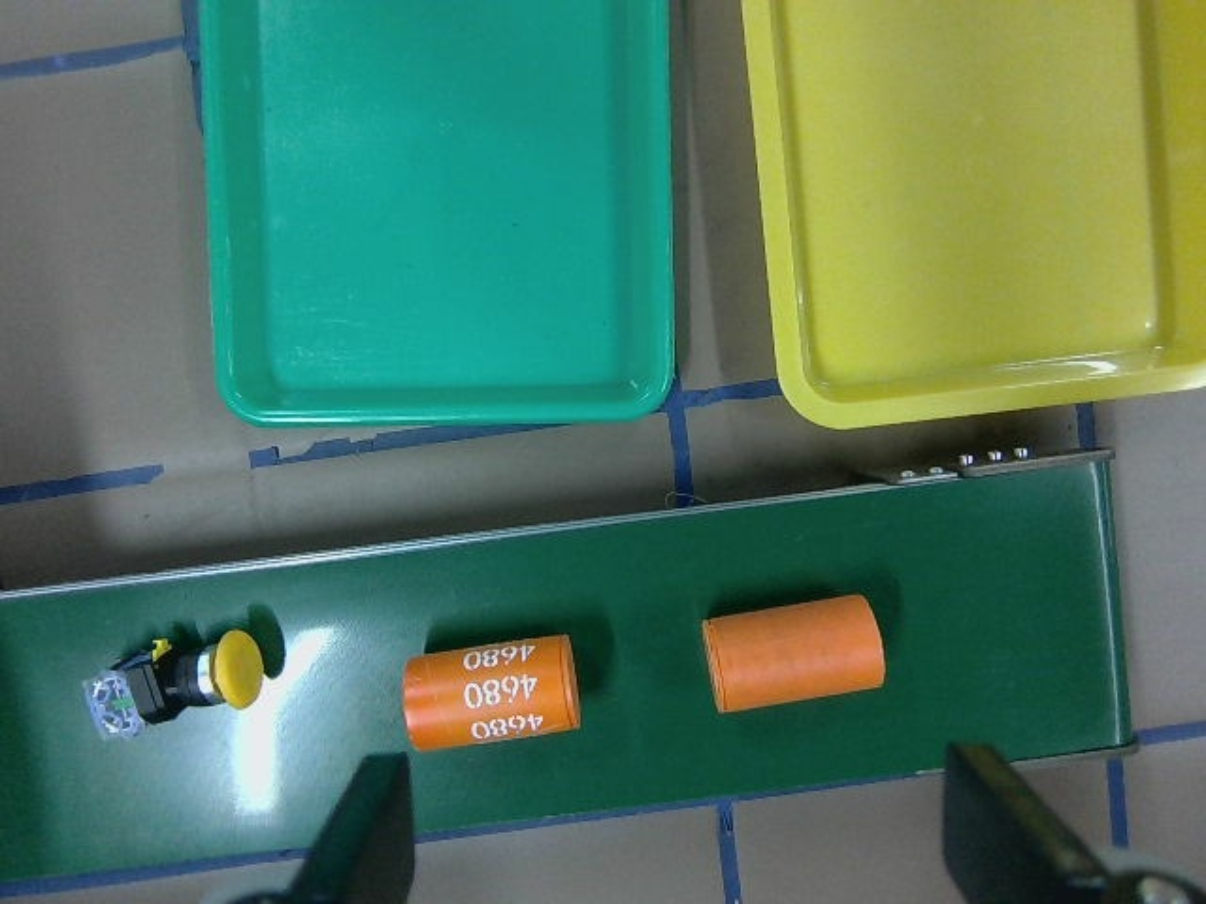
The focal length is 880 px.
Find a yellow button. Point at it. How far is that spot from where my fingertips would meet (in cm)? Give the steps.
Where the fingertips would meet: at (671, 767), depth ≈ 16.0 cm
Yellow button: at (236, 658), depth ≈ 44.2 cm
Ahead = object depth - fingertip depth = 44.2 - 16.0 = 28.2 cm
Right of the fingertips ≈ -19.9 cm
Down from the fingertips ≈ 4.6 cm
Distance = √(ahead² + right² + down²) = √(28.2² + (-19.9)² + 4.6²) = 34.8 cm
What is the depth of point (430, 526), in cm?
51.4
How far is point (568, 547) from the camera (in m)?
0.446
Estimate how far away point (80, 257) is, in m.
0.504
